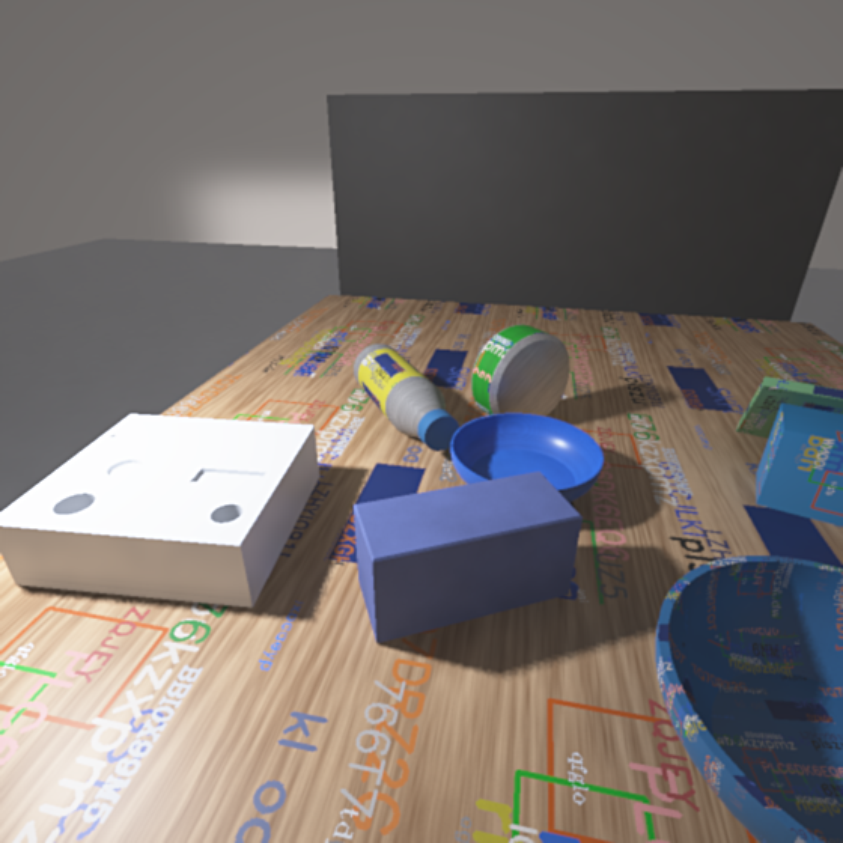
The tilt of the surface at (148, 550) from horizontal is 90 degrees.
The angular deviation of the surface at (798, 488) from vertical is 0 degrees.
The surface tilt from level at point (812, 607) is 63 degrees.
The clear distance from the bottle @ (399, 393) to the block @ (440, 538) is 4.2 inches.
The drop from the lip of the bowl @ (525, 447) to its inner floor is 1.0 inches.
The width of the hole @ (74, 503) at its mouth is 0.8 inches.
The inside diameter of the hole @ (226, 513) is 0.7 inches.
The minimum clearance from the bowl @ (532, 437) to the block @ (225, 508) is 3.8 inches.
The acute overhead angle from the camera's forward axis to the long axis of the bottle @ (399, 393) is 24 degrees.
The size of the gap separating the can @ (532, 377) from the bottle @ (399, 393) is 1.0 inches.
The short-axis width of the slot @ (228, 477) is 0.6 inches.
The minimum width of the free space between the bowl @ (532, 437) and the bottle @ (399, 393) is 0.2 inches.
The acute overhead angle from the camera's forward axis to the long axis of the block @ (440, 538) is 72 degrees.
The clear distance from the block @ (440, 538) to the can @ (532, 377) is 5.1 inches.
